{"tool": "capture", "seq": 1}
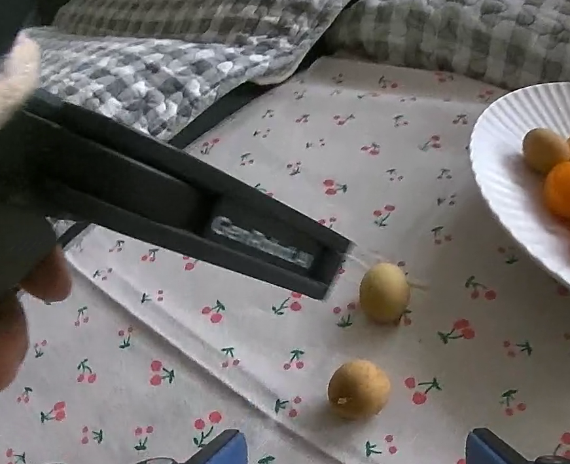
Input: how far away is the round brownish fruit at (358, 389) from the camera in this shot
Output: 0.187 m
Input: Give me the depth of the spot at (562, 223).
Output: 0.226 m
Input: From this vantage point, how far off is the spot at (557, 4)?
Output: 0.336 m
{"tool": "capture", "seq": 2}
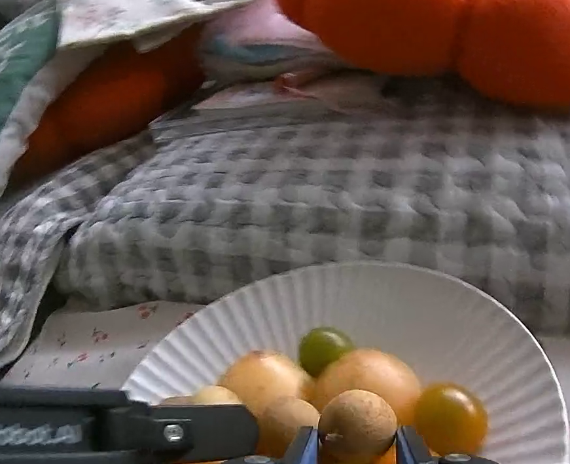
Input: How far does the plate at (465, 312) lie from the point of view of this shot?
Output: 0.218 m
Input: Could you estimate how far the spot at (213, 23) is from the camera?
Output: 0.547 m
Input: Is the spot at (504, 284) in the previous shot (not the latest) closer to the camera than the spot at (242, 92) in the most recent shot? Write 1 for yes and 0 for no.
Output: 1
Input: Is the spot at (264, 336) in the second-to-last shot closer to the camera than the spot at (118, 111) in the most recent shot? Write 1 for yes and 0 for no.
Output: 1
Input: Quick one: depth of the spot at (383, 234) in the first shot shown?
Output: 0.271 m
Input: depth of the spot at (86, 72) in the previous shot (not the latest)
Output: 0.379 m
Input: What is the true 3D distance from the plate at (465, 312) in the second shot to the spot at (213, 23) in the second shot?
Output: 0.473 m
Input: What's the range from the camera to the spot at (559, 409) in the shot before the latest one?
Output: 0.180 m
